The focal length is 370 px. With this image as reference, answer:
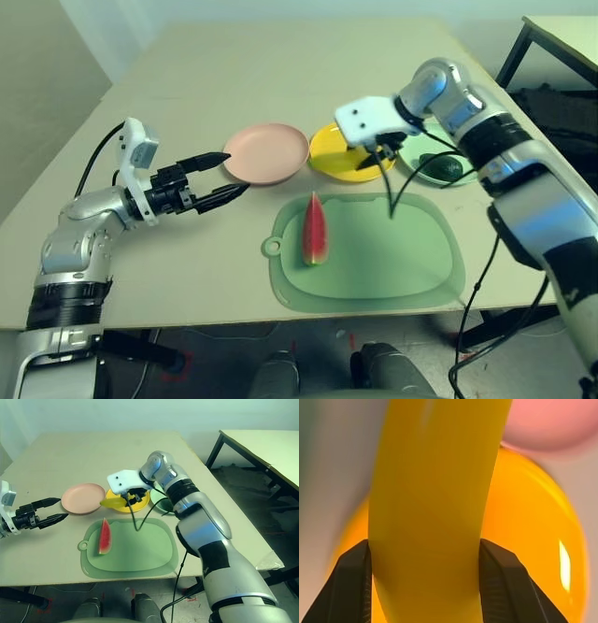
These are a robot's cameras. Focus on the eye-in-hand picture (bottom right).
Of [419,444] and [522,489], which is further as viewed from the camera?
[522,489]

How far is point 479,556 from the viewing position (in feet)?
0.411

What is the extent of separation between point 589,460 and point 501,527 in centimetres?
9.3

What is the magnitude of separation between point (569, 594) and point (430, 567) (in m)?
0.201

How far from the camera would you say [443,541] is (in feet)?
0.380

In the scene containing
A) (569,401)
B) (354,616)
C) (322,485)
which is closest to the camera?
(354,616)

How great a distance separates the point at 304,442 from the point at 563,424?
176 millimetres

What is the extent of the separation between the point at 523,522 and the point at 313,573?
0.477ft

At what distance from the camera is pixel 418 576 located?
119mm

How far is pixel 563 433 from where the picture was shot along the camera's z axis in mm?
270

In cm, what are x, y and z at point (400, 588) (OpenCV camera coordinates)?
(-1.6, 2.6, 12.0)

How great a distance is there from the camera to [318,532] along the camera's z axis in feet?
0.665

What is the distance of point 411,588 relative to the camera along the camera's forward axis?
0.120 m

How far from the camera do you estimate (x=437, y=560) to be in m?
0.118

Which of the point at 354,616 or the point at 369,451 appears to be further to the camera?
the point at 369,451

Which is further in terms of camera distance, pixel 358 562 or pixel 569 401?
pixel 569 401

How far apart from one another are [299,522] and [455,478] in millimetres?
123

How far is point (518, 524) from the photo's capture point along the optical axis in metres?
0.264

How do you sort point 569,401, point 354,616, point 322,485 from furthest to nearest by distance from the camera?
1. point 569,401
2. point 322,485
3. point 354,616

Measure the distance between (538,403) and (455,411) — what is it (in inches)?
6.92

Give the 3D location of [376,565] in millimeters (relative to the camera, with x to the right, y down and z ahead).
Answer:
(-24, 18, 120)

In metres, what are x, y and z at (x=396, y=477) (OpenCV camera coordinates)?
(-0.015, -0.010, 0.107)

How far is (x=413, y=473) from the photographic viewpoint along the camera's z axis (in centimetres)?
10.6
